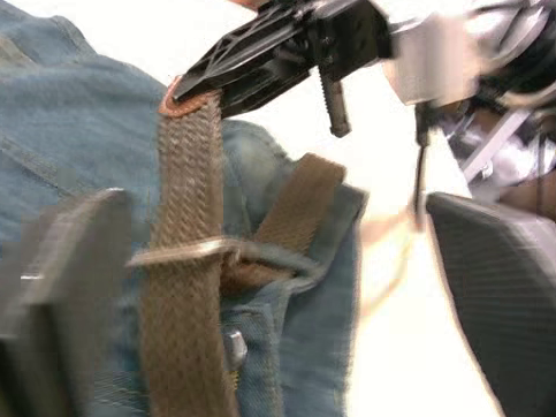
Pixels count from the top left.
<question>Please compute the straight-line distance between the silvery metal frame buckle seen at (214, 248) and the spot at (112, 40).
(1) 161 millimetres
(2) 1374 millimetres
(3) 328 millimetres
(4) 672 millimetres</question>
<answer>3</answer>
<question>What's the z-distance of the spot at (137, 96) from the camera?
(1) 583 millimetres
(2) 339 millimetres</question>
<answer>2</answer>
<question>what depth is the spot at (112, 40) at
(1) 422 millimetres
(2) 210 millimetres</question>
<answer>1</answer>
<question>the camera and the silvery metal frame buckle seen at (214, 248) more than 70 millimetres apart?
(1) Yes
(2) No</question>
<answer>1</answer>
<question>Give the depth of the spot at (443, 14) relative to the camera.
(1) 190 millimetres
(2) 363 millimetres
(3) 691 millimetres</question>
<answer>1</answer>
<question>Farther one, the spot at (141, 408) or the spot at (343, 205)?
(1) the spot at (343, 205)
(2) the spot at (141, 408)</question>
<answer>1</answer>
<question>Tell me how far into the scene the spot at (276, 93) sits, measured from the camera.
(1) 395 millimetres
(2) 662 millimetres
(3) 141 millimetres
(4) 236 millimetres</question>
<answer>4</answer>
